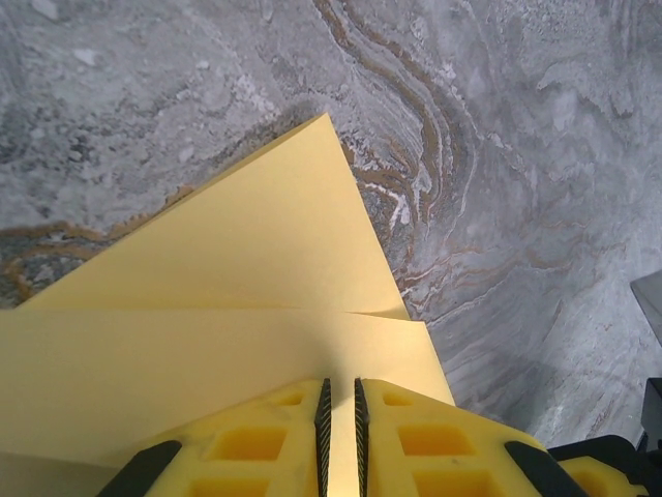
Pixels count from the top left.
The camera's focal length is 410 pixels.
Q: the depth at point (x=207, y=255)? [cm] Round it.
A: It's roughly 7 cm from the lens.
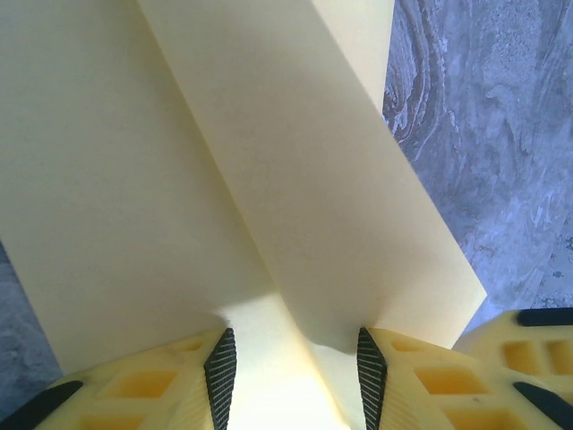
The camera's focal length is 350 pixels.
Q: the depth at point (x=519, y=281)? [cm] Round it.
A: It's roughly 41 cm from the lens.
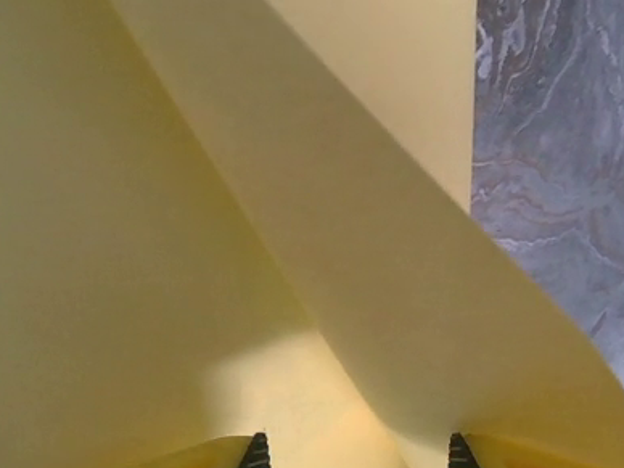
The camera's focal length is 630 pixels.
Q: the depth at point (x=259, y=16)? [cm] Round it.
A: It's roughly 8 cm from the lens.
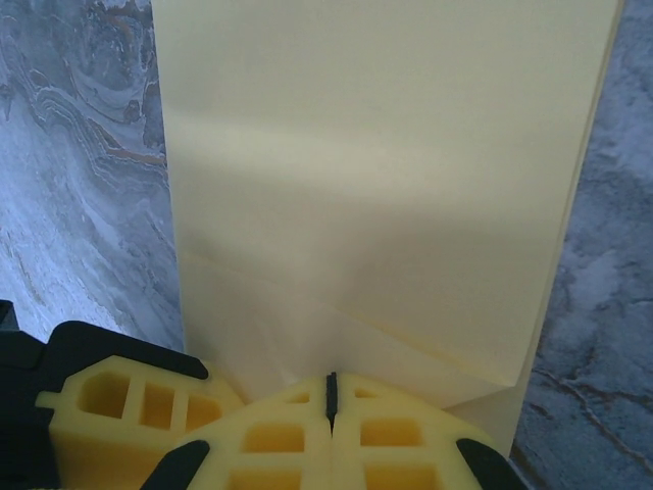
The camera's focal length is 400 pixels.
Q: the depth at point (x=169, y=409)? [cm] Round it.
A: It's roughly 10 cm from the lens.
